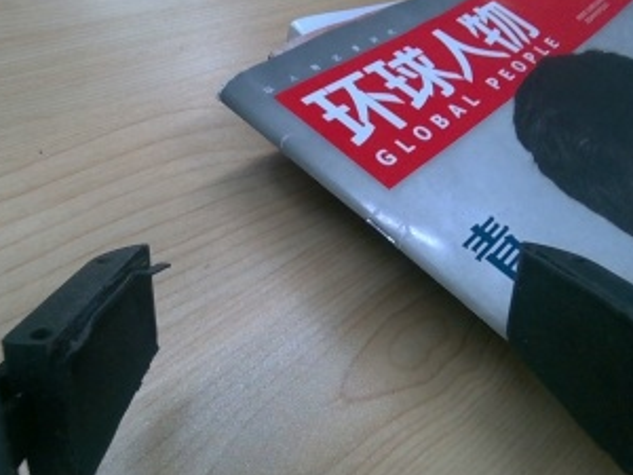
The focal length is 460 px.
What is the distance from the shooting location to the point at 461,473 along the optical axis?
13.0 centimetres

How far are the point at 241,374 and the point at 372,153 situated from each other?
0.08m

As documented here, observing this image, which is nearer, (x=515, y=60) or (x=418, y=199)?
(x=418, y=199)

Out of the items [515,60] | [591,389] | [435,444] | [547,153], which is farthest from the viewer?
[515,60]

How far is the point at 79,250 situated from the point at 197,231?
39 millimetres

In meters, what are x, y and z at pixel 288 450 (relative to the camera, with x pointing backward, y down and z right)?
(-0.124, 0.058, -0.008)

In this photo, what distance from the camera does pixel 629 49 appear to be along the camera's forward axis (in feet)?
0.70

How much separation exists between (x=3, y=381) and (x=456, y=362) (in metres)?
0.13

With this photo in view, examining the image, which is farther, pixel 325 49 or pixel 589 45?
pixel 589 45

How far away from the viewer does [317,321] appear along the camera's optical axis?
147mm

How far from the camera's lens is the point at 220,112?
19.3cm

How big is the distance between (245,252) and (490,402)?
0.09 m

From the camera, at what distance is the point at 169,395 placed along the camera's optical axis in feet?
0.41

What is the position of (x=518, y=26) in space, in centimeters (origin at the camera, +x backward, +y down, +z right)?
(-20.3, -9.1, 8.6)

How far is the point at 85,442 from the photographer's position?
65mm

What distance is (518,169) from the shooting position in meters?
0.15

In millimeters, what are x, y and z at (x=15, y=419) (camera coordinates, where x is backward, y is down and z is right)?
(-57, 24, -40)

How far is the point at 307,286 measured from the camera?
154mm

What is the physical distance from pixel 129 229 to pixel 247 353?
0.06 meters

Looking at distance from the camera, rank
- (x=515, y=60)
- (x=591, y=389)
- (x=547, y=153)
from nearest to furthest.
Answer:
1. (x=591, y=389)
2. (x=547, y=153)
3. (x=515, y=60)

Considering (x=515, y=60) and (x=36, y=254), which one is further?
(x=515, y=60)

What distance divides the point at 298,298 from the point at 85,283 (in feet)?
0.27

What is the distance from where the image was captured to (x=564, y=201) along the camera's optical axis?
0.15 meters
